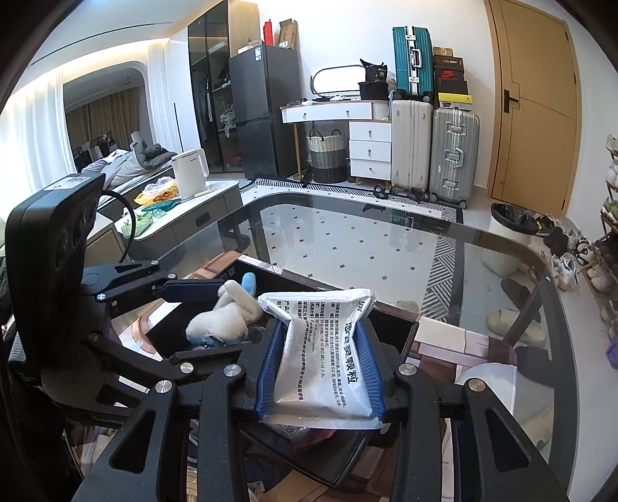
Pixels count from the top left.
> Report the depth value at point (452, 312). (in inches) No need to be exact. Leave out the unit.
10
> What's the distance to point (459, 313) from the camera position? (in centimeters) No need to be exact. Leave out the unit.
25
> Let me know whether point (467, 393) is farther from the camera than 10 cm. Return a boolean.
false
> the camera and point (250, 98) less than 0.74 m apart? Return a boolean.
false
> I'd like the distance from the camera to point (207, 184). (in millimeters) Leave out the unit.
1129
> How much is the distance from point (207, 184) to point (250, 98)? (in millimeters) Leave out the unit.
1357
